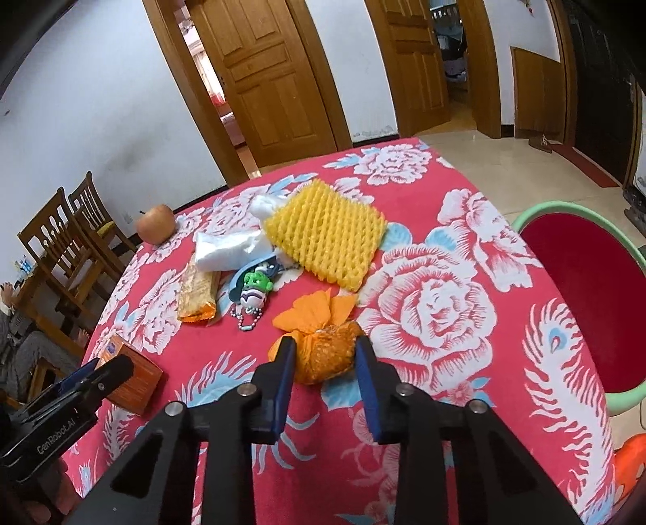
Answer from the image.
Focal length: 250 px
### Out of the surface at column 326, row 400 and the surface at column 184, row 127, which is closer in?
Out of the surface at column 326, row 400 and the surface at column 184, row 127, closest to the camera is the surface at column 326, row 400.

### is the camera less than 200 centimetres away from the surface at column 488, row 168
Reply YES or NO.
YES

### camera to the surface at column 316, row 476 distance pls
Report lengths in centimeters. Roughly is fine.
Seen from the camera, the surface at column 316, row 476 lies at a depth of 10 centimetres.

### Pick the farther one: the surface at column 508, row 390 or the surface at column 160, row 107.
Comparing the surface at column 160, row 107 and the surface at column 508, row 390, the more distant object is the surface at column 160, row 107.

### What's the camera's distance to the surface at column 422, row 210 in centimeters? Roughly is fine.
The distance from the camera to the surface at column 422, row 210 is 22 centimetres.

### Estimate the true distance between the surface at column 508, row 390 and the surface at column 316, row 476. Report lengths in centimeters. Roughly is fine.
The surface at column 508, row 390 and the surface at column 316, row 476 sit about 11 centimetres from each other.

